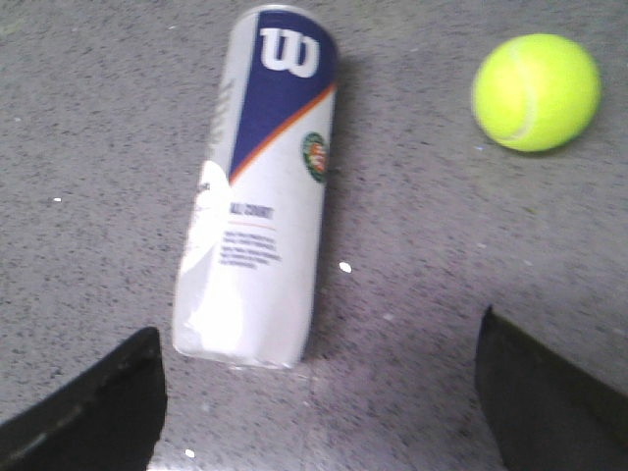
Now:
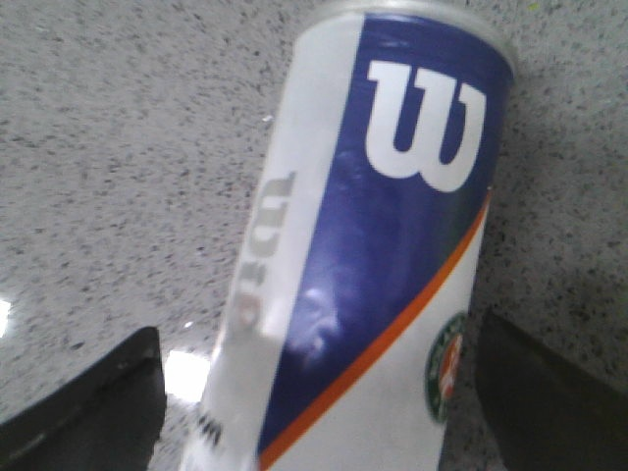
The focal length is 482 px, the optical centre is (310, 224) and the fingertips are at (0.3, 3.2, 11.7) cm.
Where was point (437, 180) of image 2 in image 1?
[297, 71]
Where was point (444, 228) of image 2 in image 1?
[303, 91]
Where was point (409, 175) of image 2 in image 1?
[283, 69]
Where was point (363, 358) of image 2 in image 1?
[268, 136]
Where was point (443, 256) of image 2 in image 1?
[304, 101]
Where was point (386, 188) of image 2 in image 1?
[272, 74]
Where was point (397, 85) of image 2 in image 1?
[274, 36]
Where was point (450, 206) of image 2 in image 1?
[307, 83]
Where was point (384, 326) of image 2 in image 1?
[276, 125]
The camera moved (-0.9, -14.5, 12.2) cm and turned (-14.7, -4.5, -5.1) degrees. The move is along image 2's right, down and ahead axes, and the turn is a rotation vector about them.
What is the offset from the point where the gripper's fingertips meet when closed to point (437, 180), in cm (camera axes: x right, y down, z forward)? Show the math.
In image 1: (297, 71)
Lens distortion: small
Corrected for the turn = (297, 71) rotated by (14.7, 4.5, 5.1) degrees = (357, -80)
Parallax in y = -80 − 180 = -260 px
Pixels from centre = -80 − 224 = -304 px
Depth = (focal length × move down − pixels from centre × move ahead) / parallax = (482 × (-14.5) − (-304) × 12.2) / (-260) = (-6989 − (-3708.8)) / (-260) = -3280.2 / (-260) = 12.6 cm
Right of the camera = (x − centre x) × depth / focal length = (437 − 310) × 12.6 / 482 = 3.3 cm
Down from the camera = (y − centre y) × depth / focal length = (180 − 224) × 12.6 / 482 = -1.2 cm
Offset = (right, down, depth) − fingertips = (3.3, -1.2, 12.6) − (0.3, 3.2, 11.7) = (3.0, -4.4, 0.9) cm
Would closing now pinch that exact spot? no
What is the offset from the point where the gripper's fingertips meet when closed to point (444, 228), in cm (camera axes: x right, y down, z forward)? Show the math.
In image 1: (303, 91)
Lens distortion: small
Corrected for the turn = (303, 91) rotated by (14.7, 4.5, 5.1) degrees = (362, -55)
Parallax in y = -55 − 228 = -283 px
Pixels from centre = -55 − 224 = -279 px
Depth = (focal length × move down − pixels from centre × move ahead) / parallax = (482 × (-14.5) − (-279) × 12.2) / (-283) = (-6989 − (-3403.8)) / (-283) = -3585.2 / (-283) = 12.7 cm
Right of the camera = (x − centre x) × depth / focal length = (444 − 310) × 12.7 / 482 = 3.5 cm
Down from the camera = (y − centre y) × depth / focal length = (228 − 224) × 12.7 / 482 = 0.1 cm
Offset = (right, down, depth) − fingertips = (3.5, 0.1, 12.7) − (0.3, 3.2, 11.7) = (3.2, -3.1, 1.0) cm
Would closing now pinch that exact spot? no
